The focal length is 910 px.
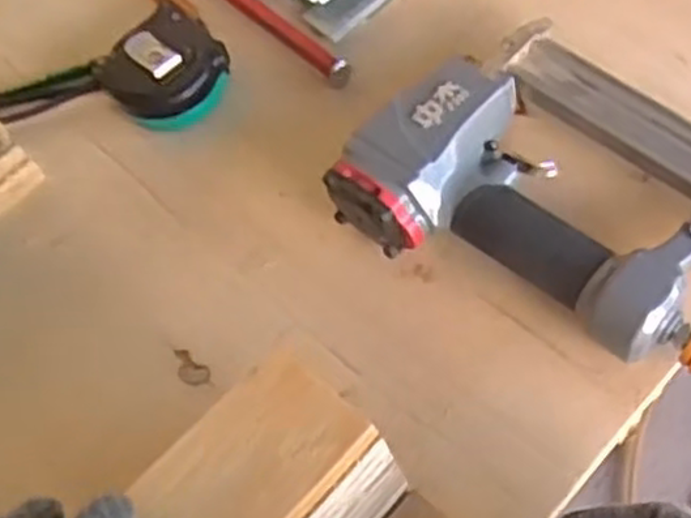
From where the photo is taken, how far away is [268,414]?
1.197 feet

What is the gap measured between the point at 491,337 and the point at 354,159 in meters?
0.119

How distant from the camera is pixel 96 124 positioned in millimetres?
603

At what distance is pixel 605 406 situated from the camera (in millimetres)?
461

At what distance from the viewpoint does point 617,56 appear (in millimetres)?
567

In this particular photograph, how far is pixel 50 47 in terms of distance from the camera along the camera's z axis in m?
0.656

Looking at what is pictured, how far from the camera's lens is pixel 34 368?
1.771 feet

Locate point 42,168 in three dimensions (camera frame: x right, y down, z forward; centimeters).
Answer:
(-17.1, -5.0, 59.5)

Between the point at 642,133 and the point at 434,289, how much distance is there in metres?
0.147

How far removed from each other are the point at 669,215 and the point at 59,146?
367 millimetres

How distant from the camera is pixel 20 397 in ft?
1.741

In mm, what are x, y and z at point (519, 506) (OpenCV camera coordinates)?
(87, 123, 434)

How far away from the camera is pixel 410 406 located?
0.476 m

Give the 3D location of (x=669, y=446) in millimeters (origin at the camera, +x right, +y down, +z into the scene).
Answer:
(384, 222, 1008)

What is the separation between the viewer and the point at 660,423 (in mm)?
1027
